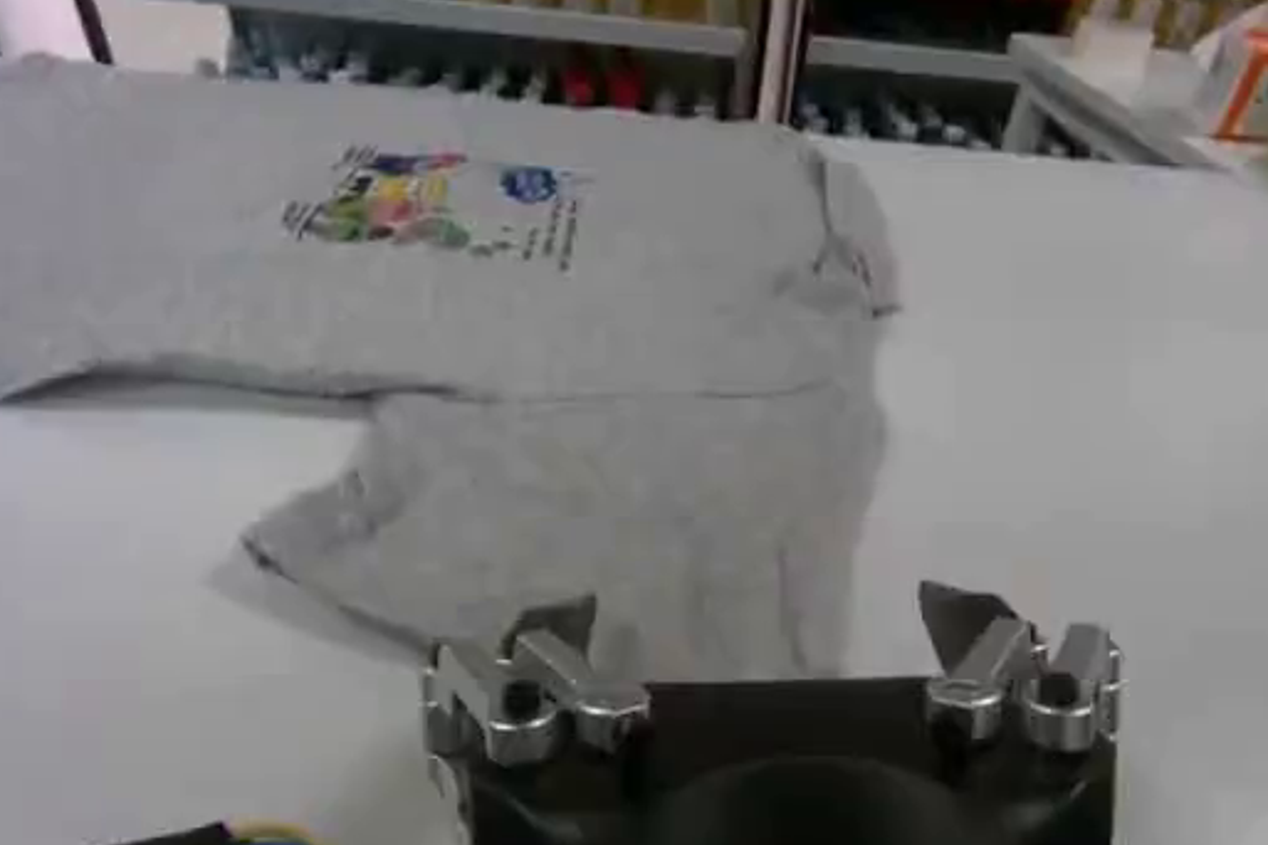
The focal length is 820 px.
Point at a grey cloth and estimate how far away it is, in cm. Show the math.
Location: (676, 505)
Edges: (253, 552), (858, 523)
Span in the image = √((858 − 253)² + (552 − 523)²) = 606 px
Physical span ≈ 19.0 cm
Distance = focal length × physical span ÷ span in the image = 820 × 19.0 ÷ 606 = 25.7 cm
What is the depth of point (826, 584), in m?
0.26
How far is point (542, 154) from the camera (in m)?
0.54
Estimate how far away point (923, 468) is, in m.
0.32
